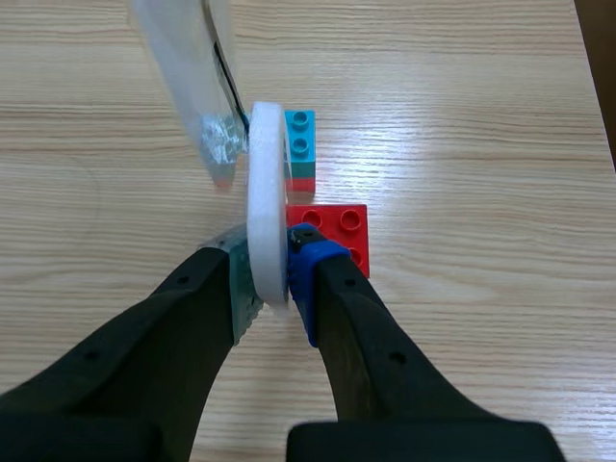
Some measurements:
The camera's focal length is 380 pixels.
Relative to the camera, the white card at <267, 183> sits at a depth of 95 mm.
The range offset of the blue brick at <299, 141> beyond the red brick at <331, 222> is 42 mm.
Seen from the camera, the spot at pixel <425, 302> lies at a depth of 220 mm.
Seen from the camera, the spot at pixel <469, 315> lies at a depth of 218 mm.
